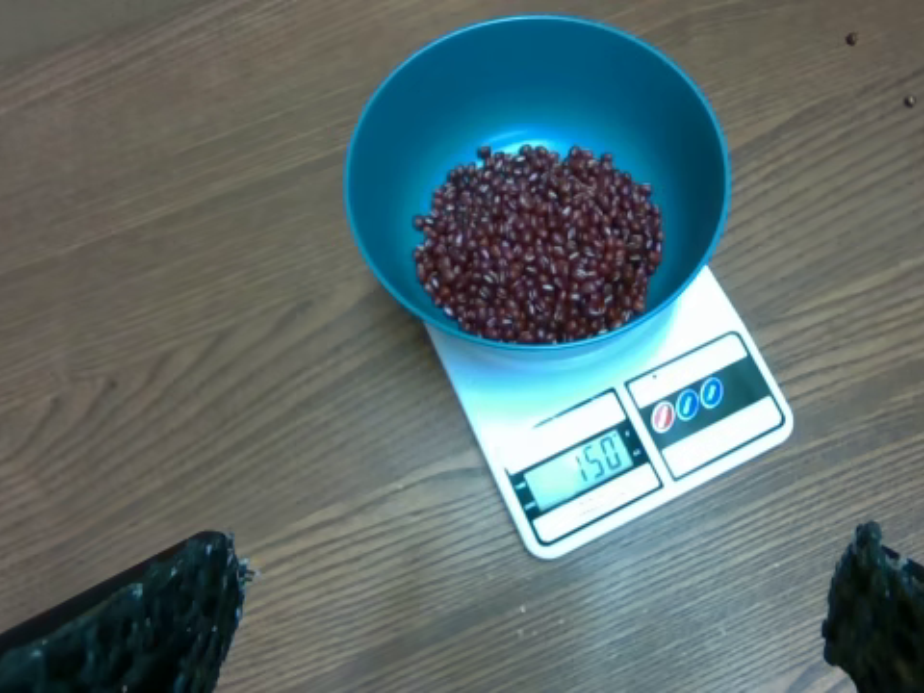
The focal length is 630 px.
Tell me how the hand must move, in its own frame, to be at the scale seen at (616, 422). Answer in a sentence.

Go 0.036 m to the right, 0.103 m down and 0.200 m forward.

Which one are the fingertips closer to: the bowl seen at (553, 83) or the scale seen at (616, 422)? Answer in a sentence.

The scale is the closer one.

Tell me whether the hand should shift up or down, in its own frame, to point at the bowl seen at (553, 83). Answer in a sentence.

To aim directly at the bowl seen at (553, 83), the end effector must shift, in its own frame, up.

